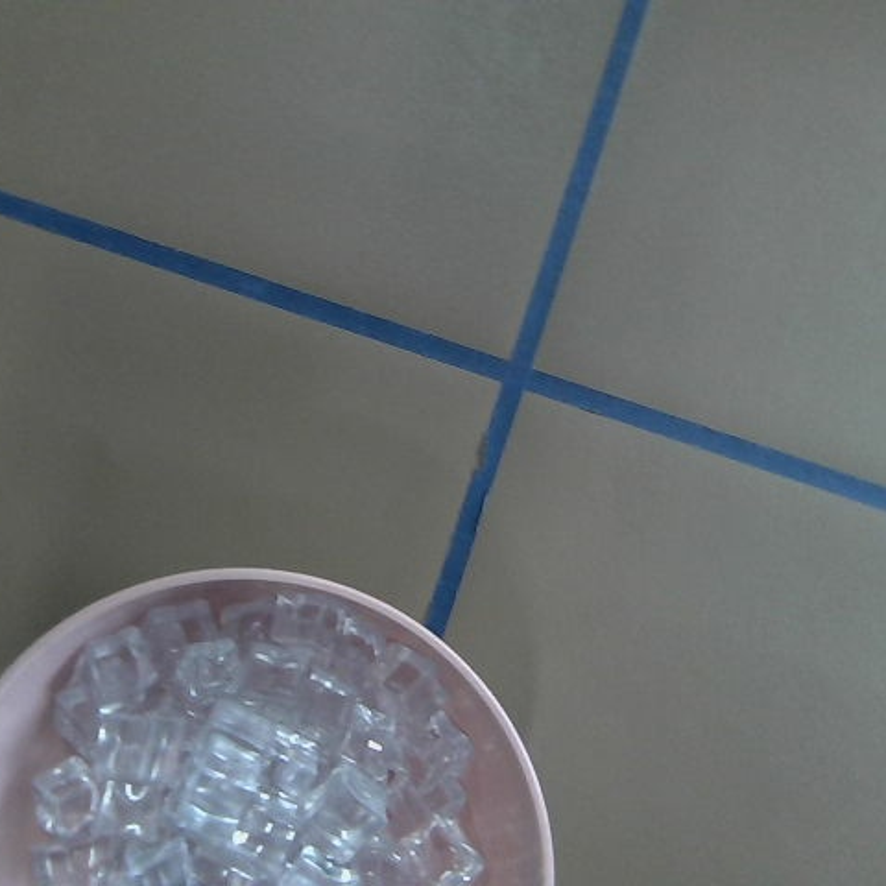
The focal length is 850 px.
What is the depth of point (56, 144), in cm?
37.0
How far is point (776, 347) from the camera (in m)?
0.383
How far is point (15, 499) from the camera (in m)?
0.369
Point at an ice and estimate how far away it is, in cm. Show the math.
Position in the image: (67, 792)
Edge pixels: (51, 770), (81, 830)
Size in the image = sqrt((81 - 51)^2 + (830 - 770)^2) = 67 px
Physical size: about 2.5 cm
Depth = focal length * physical size / size in the image = 850 * 2.5 / 67 = 31.7 cm
